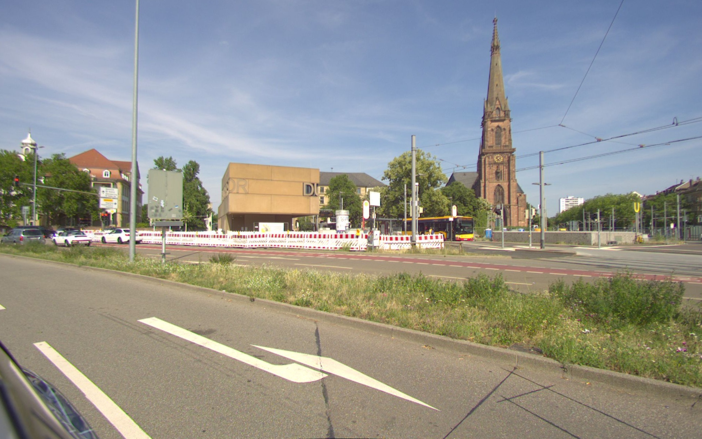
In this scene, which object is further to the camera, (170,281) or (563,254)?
(563,254)

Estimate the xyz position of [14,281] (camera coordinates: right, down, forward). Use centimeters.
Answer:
(-938, 174, 1032)

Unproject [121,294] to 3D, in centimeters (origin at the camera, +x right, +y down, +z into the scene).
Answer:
(-491, 162, 800)

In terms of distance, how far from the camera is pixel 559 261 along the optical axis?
17.6m

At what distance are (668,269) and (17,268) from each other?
25.0 metres

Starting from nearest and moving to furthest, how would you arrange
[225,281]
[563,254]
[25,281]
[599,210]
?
1. [225,281]
2. [25,281]
3. [563,254]
4. [599,210]

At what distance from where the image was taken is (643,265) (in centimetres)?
1561

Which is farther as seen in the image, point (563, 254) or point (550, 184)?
point (550, 184)

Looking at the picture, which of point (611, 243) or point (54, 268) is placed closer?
point (54, 268)

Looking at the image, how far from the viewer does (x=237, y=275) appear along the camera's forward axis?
9.98 meters

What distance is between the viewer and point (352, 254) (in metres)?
20.9

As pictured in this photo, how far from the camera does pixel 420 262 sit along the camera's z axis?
15.7 m

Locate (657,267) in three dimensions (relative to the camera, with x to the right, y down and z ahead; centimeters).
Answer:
(1269, 193, 1484)

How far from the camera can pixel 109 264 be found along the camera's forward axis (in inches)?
524

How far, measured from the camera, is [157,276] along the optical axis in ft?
31.9

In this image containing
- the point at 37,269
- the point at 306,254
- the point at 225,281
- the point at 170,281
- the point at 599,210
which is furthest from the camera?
the point at 599,210

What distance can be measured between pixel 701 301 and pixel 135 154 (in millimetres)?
15979

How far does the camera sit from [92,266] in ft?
41.5

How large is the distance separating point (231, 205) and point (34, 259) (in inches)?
748

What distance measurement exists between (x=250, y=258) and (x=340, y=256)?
15.3ft

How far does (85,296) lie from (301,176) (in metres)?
30.4

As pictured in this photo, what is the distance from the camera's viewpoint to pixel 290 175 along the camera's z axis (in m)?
37.2

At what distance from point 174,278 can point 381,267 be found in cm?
730
